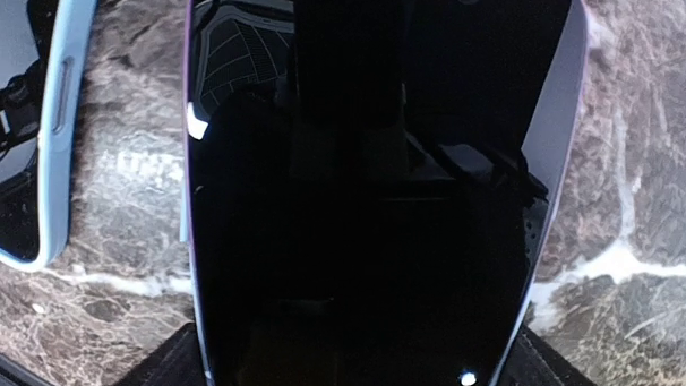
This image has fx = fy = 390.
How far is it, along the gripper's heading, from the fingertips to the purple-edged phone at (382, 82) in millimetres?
11

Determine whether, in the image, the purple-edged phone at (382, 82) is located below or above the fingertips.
above

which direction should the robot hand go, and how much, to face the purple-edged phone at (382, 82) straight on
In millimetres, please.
right 6, then up 67

